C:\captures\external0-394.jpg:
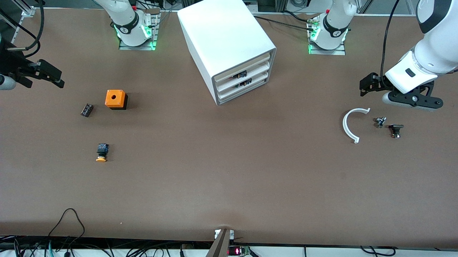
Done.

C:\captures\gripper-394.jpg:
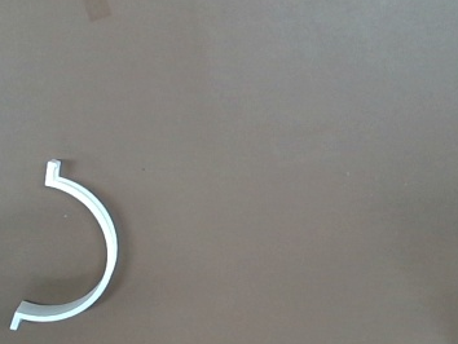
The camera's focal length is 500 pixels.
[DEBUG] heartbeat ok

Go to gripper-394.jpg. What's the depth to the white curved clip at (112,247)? 53.1 cm
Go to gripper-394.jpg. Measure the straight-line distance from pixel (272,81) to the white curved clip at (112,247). 24.4 cm
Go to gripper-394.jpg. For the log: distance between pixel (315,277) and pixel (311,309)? 3.8 cm
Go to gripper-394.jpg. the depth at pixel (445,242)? 56.9 cm
